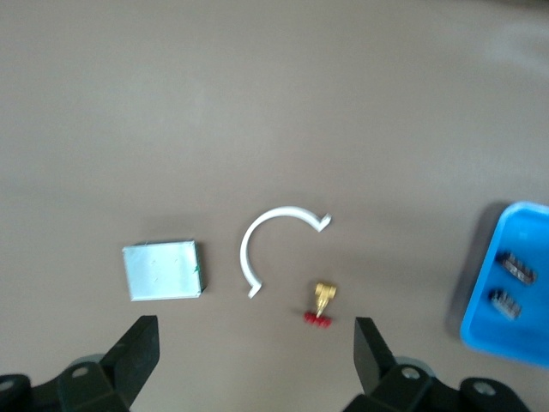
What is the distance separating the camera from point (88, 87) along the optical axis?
1.925ft

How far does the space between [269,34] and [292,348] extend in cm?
56.3

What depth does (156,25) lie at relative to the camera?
0.564m

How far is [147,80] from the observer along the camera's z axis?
0.578m

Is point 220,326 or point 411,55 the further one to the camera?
point 220,326

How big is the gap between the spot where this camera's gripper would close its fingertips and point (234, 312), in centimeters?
48.7

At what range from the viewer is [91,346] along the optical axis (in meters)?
0.660

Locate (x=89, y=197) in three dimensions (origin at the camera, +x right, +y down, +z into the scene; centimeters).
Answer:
(-35.0, -2.2, 61.6)

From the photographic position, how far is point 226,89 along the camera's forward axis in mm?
571

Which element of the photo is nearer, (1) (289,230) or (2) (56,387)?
(2) (56,387)

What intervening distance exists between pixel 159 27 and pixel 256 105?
0.698ft

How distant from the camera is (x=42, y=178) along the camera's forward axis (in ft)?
2.024

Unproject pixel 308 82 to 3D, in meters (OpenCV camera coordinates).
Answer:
(0.053, -0.214, 0.560)

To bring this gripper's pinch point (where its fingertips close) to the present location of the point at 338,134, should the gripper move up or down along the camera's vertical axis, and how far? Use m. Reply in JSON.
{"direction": "up", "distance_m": 0.191}

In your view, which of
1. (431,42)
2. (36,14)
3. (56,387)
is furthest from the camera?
(36,14)

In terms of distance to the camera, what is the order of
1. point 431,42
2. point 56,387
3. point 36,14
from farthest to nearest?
point 36,14 > point 431,42 > point 56,387

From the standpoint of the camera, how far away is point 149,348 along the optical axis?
14.2 centimetres

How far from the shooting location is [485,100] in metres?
0.544

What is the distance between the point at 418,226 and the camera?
581 mm

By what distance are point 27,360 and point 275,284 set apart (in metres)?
0.539

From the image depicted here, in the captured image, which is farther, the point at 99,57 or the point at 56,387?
the point at 99,57

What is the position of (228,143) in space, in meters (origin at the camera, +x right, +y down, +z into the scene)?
(-0.085, -0.116, 0.584)

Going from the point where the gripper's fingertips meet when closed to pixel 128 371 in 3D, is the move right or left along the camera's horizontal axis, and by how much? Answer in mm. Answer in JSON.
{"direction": "left", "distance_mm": 44}

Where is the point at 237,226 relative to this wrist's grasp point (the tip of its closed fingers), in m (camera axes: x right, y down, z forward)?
(-0.062, -0.032, 0.440)

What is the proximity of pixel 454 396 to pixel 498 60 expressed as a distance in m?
0.610

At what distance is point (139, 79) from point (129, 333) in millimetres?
557

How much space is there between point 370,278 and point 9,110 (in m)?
0.726
